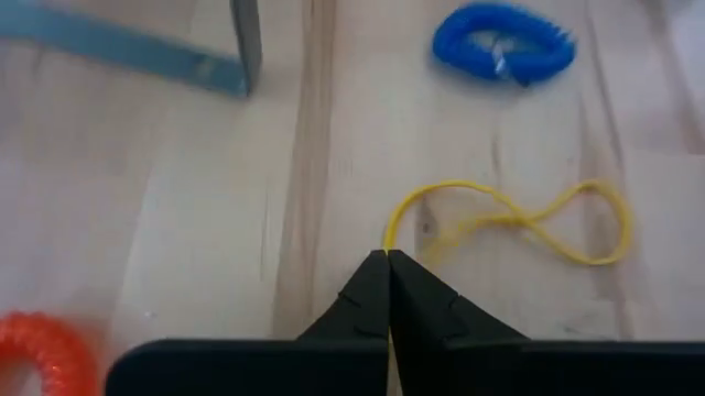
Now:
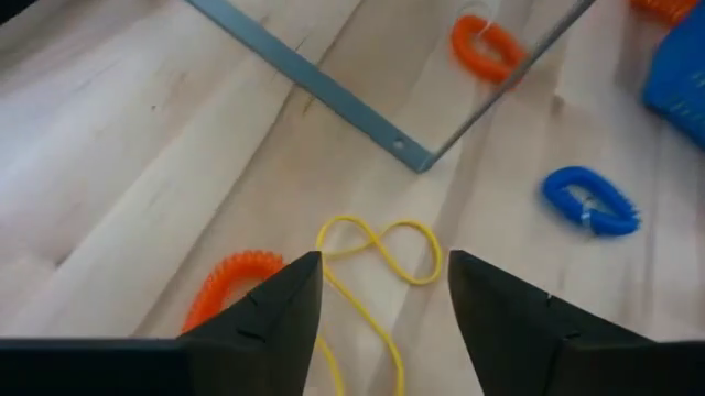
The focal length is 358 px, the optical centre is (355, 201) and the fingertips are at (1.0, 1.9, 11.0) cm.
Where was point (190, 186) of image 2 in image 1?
out of view
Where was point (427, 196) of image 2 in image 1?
[270, 123]
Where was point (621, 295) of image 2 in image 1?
[582, 147]
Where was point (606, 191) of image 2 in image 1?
[517, 24]
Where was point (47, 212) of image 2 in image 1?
out of view
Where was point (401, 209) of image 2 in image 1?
[237, 154]
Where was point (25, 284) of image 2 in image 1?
out of view
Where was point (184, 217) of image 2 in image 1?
out of view
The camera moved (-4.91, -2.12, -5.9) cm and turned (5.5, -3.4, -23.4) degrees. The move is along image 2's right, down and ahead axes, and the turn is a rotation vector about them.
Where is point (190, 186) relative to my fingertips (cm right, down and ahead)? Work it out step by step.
In image 1: out of view, so can't triangulate
Depth ≈ 15.9 cm
Right of the camera = (x − centre x) × depth / focal length = (190 − 355) × 15.9 / 358 = -7.3 cm
Down from the camera = (y − centre y) × depth / focal length = (186 − 201) × 15.9 / 358 = -0.7 cm
From the fingertips = (right, down, depth) − fingertips = (-7.3, -0.7, 15.9) − (1.0, 1.9, 11.0) = (-8.3, -2.6, 4.9) cm
Between the fingers? no
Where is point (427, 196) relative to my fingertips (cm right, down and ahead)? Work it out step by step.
In image 1: (270, 123)
Lens distortion: small
Without the rotation = (270, 123) rotated by (-5.5, 3.4, 23.4) degrees = (323, 136)
Shift in x = 323 − 427 = -104 px
Pixels from centre = 323 − 355 = -32 px
Depth = (focal length × move right − pixels from centre × move ahead) / shift = (358 × (-4.91) − (-32) × (-5.9)) / (-104) = (-1757.78 − 188.8) / (-104) = -1946.58 / (-104) = 18.7 cm
Right of the camera = (x − centre x) × depth / focal length = (427 − 355) × 18.7 / 358 = 3.8 cm
Down from the camera = (y − centre y) × depth / focal length = (196 − 201) × 18.7 / 358 = -0.3 cm
From the fingertips = (right, down, depth) − fingertips = (3.8, -0.3, 18.7) − (1.0, 1.9, 11.0) = (2.8, -2.2, 7.7) cm
Between the fingers? no
